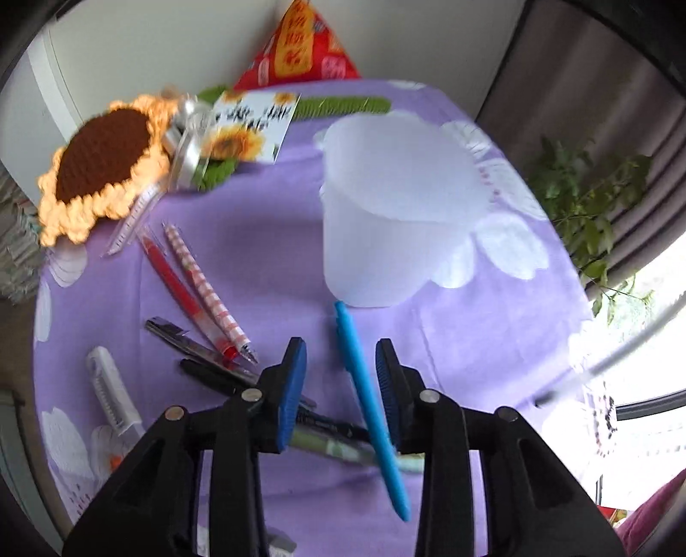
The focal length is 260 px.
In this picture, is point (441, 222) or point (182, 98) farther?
point (182, 98)

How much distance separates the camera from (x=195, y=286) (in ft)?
0.518

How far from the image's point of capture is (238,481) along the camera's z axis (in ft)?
0.143

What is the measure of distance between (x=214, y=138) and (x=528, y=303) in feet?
0.979

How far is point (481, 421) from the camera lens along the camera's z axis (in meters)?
0.066

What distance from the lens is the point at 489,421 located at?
0.065 meters

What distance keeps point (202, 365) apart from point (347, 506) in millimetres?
124

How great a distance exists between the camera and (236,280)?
168mm

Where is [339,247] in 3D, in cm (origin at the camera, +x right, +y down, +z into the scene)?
(-0.2, -1.4, 11.6)

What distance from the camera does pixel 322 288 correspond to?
171mm

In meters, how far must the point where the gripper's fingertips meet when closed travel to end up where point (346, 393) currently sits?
0.035

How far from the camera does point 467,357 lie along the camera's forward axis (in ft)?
0.523

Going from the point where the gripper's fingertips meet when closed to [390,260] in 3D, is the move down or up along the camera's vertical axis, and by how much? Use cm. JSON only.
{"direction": "up", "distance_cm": 4.3}

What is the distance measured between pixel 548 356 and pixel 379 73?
0.625m

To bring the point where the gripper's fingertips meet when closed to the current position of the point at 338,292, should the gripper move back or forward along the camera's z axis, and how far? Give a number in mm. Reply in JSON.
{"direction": "forward", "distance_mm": 31}

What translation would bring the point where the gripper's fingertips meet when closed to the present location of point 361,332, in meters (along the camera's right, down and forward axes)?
(0.011, -0.002, 0.031)

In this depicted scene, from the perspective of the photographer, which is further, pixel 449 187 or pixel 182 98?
pixel 182 98

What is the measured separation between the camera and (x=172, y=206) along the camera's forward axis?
187mm

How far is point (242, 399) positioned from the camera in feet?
0.246

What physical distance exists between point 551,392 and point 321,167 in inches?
10.84

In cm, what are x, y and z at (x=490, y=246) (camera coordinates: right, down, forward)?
(12.5, -2.9, 20.0)

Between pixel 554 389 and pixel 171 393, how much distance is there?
0.935 ft

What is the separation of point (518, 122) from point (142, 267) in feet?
2.940

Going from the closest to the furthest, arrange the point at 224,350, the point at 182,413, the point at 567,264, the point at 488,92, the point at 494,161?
the point at 182,413 → the point at 224,350 → the point at 567,264 → the point at 494,161 → the point at 488,92

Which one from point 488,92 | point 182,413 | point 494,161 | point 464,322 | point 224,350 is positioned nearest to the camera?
point 182,413

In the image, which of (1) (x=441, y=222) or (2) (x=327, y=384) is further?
(2) (x=327, y=384)

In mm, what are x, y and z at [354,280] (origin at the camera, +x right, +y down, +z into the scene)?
(5, 0, 137)
